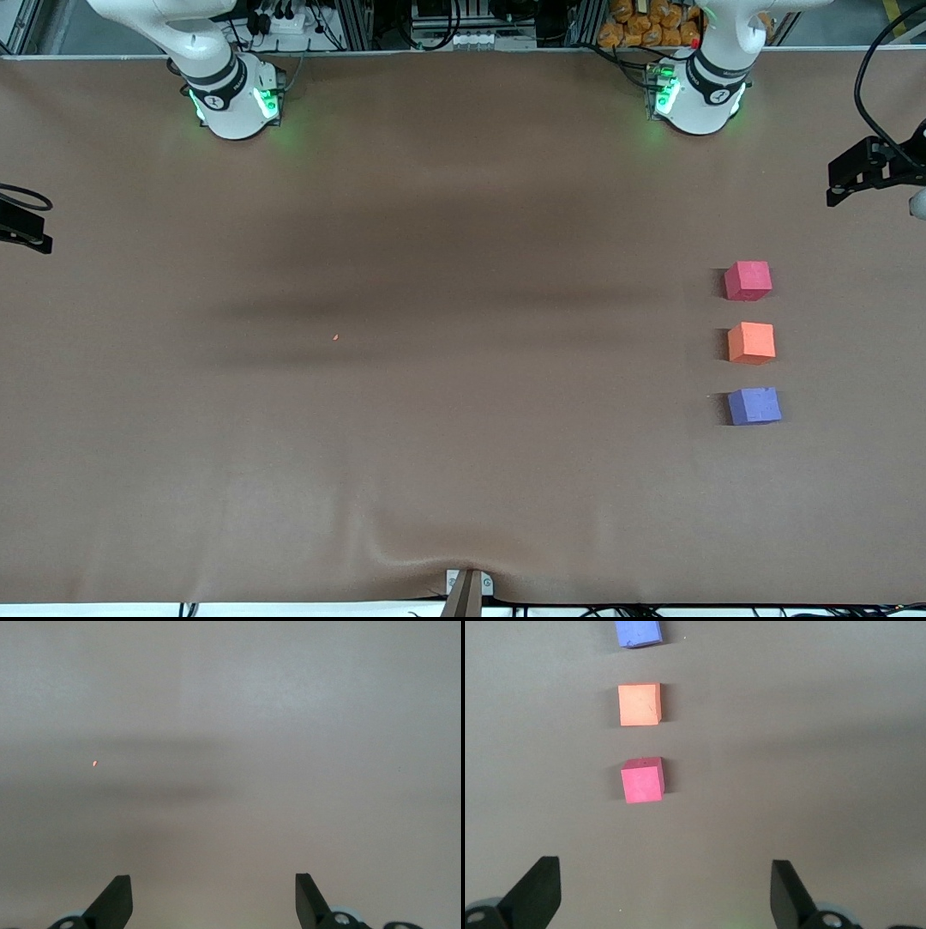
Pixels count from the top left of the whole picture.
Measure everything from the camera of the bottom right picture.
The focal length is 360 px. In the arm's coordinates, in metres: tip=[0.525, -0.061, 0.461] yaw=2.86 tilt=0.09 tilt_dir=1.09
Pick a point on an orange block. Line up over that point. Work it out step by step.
Orange block: pixel (641, 703)
Spot straight below the gripper: (687, 731)
Gap right in the image: about -0.070 m
Gap up in the image: about 0.055 m
Image right, in the arm's axes = (cos(yaw), sin(yaw)) = (cos(2.86), sin(2.86)) = (-0.961, 0.278)
Image up, in the arm's axes = (-sin(yaw), cos(yaw)) = (-0.278, -0.961)
Move = gap right * image right + gap up * image up = -0.070 * (-0.961, 0.278) + 0.055 * (-0.278, -0.961) = (0.052, -0.072) m
Target = tip + move = (0.525, -0.061) + (0.052, -0.072) = (0.577, -0.133) m
Length of the move = sqrt(0.052^2 + (-0.072)^2) = 0.089 m
Already lined up (within 0.02 m)? 0.089 >= 0.02, so no
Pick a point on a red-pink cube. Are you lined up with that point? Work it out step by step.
Red-pink cube: pixel (641, 780)
Spot straight below the gripper: (687, 731)
Gap right in the image: about -0.075 m
Gap up in the image: about -0.071 m
Image right, in the arm's axes = (cos(yaw), sin(yaw)) = (cos(2.86), sin(2.86)) = (-0.961, 0.278)
Image up, in the arm's axes = (-sin(yaw), cos(yaw)) = (-0.278, -0.961)
Move = gap right * image right + gap up * image up = -0.075 * (-0.961, 0.278) + (-0.071) * (-0.278, -0.961) = (0.092, 0.047) m
Target = tip + move = (0.525, -0.061) + (0.092, 0.047) = (0.617, -0.014) m
Length of the move = sqrt(0.092^2 + 0.047^2) = 0.103 m
Lined up (within 0.02 m)? 0.103 >= 0.02, so no
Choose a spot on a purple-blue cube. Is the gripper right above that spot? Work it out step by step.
Purple-blue cube: pixel (637, 622)
Spot straight below the gripper: (687, 731)
Gap right in the image: about -0.070 m
Gap up in the image: about 0.176 m
Image right, in the arm's axes = (cos(yaw), sin(yaw)) = (cos(2.86), sin(2.86)) = (-0.961, 0.278)
Image up, in the arm's axes = (-sin(yaw), cos(yaw)) = (-0.278, -0.961)
Move = gap right * image right + gap up * image up = -0.070 * (-0.961, 0.278) + 0.176 * (-0.278, -0.961) = (0.018, -0.189) m
Target = tip + move = (0.525, -0.061) + (0.018, -0.189) = (0.543, -0.250) m
Length of the move = sqrt(0.018^2 + (-0.189)^2) = 0.190 m
Lined up (within 0.02 m)? 0.190 >= 0.02, so no
